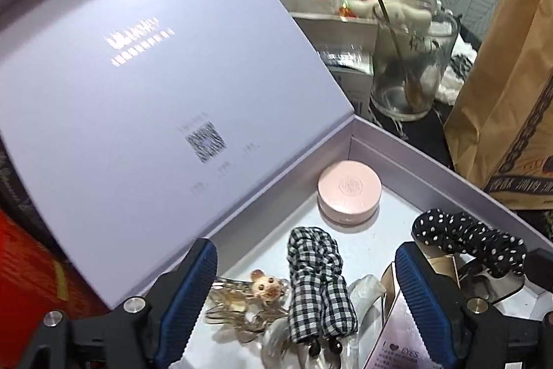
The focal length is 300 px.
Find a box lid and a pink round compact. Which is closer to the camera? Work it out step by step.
Box lid: pixel (137, 55), depth ≈ 16.2 cm
Pink round compact: pixel (349, 187), depth ≈ 23.2 cm
Comparison: 16.2 < 23.2
Closer to the camera: box lid
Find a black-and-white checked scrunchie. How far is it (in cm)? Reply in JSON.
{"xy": [303, 247], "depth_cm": 18.6}
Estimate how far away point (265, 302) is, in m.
0.173
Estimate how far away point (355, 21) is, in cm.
24.2
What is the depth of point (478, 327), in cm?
6.2
